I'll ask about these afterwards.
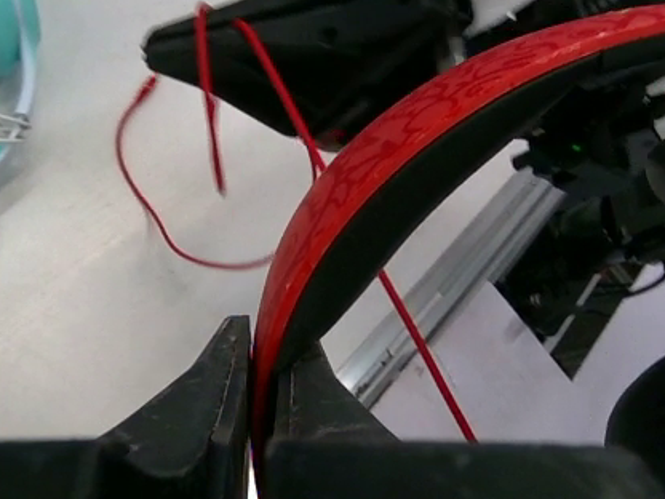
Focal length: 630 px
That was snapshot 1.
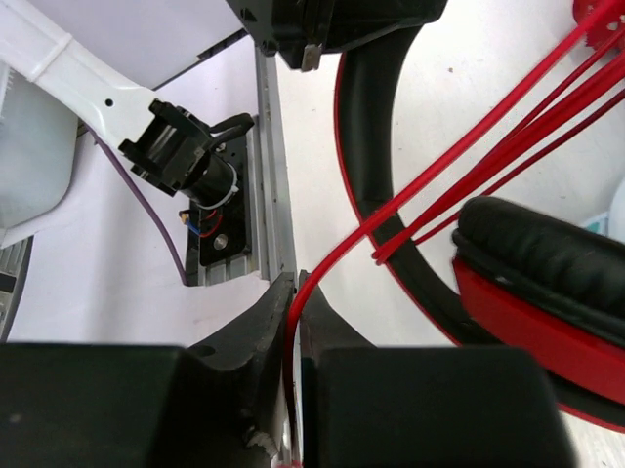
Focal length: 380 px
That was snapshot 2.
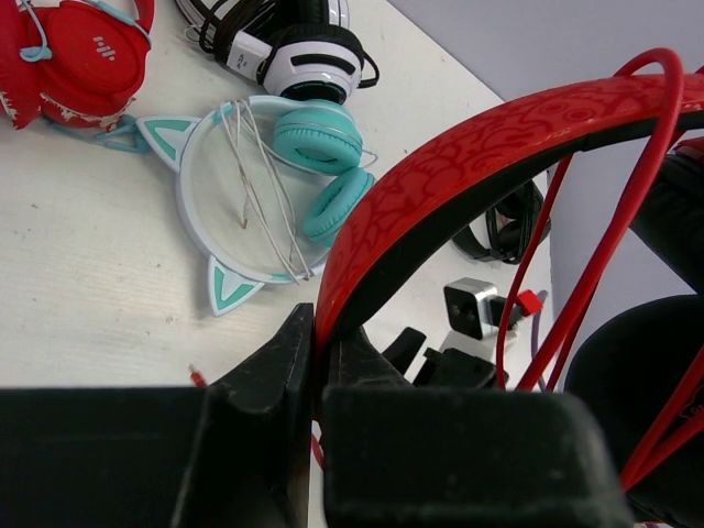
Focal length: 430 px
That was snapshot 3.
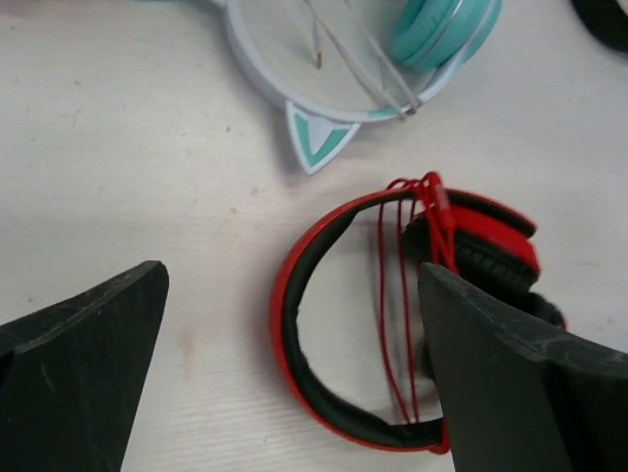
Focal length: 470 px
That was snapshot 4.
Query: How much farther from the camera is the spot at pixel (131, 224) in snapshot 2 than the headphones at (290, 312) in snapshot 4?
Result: 312mm.
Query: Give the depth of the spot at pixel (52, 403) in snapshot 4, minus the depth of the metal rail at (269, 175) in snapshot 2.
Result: -403mm.
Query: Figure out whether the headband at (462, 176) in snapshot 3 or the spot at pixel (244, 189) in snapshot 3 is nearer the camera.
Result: The headband at (462, 176) in snapshot 3.
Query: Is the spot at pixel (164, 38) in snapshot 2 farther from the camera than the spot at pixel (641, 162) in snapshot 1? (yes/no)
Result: Yes.
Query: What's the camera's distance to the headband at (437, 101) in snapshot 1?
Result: Around 113mm.
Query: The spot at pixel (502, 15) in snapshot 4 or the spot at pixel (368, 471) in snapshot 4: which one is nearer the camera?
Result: The spot at pixel (368, 471) in snapshot 4.
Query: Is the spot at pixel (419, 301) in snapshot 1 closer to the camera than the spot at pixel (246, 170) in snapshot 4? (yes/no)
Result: No.
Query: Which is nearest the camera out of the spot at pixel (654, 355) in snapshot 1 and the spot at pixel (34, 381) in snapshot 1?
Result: The spot at pixel (34, 381) in snapshot 1.
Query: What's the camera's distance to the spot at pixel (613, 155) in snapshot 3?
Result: Around 824mm.
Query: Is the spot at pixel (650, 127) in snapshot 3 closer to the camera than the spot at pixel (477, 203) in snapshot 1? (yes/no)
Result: Yes.
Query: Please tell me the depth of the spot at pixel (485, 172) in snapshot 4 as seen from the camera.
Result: Around 384mm.
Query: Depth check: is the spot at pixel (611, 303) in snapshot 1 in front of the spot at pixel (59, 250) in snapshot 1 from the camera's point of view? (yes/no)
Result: No.
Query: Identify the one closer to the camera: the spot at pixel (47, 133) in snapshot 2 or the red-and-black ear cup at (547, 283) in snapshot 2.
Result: The red-and-black ear cup at (547, 283) in snapshot 2.
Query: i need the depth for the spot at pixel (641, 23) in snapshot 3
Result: Around 610mm.
